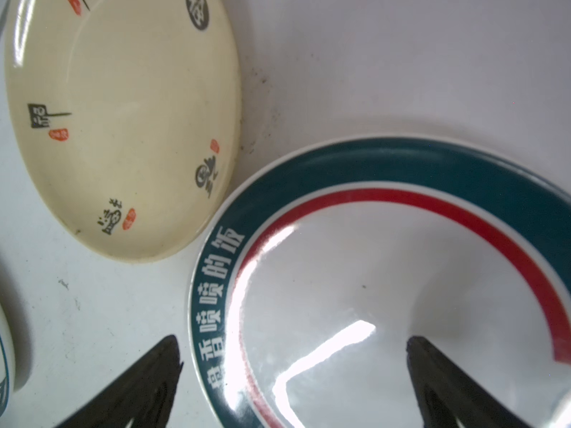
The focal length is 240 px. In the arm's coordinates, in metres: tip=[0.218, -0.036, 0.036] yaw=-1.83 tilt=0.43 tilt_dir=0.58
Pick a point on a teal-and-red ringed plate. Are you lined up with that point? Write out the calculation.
Teal-and-red ringed plate: pixel (389, 288)
Where the gripper would land: (307, 305)
Error right in the picture ≈ 0.038 m
Error up in the picture ≈ 0.014 m
Picture right, in the arm's axes = (cos(yaw), sin(yaw)) = (cos(-1.83), sin(-1.83)) = (-0.256, -0.967)
Picture up, in the arm's axes = (-sin(yaw), cos(yaw)) = (0.967, -0.256)
Move = error right × picture right + error up × picture up = 0.038 × (-0.256, -0.967) + 0.014 × (0.967, -0.256) = (0.004, -0.040) m
Target = tip + move = (0.218, -0.036) + (0.004, -0.040) = (0.222, -0.076) m
Length of the move = √(0.004² + (-0.040)²) = 0.040 m
Lined up (within 0.02 m)? 0.040 ≥ 0.02, so no
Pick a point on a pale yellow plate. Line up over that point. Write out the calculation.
Pale yellow plate: pixel (121, 120)
Where the gripper would land: (307, 305)
Error right in the picture ≈ -0.109 m
Error up in the picture ≈ 0.089 m
Picture right, in the arm's axes = (cos(yaw), sin(yaw)) = (cos(-1.83), sin(-1.83)) = (-0.256, -0.967)
Picture up, in the arm's axes = (-sin(yaw), cos(yaw)) = (0.967, -0.256)
Move = error right × picture right + error up × picture up = -0.109 × (-0.256, -0.967) + 0.089 × (0.967, -0.256) = (0.114, 0.083) m
Target = tip + move = (0.218, -0.036) + (0.114, 0.083) = (0.332, 0.047) m
Length of the move = √(0.114² + 0.083²) = 0.141 m
Lined up before moving (within 0.02 m)? 0.141 ≥ 0.02, so no
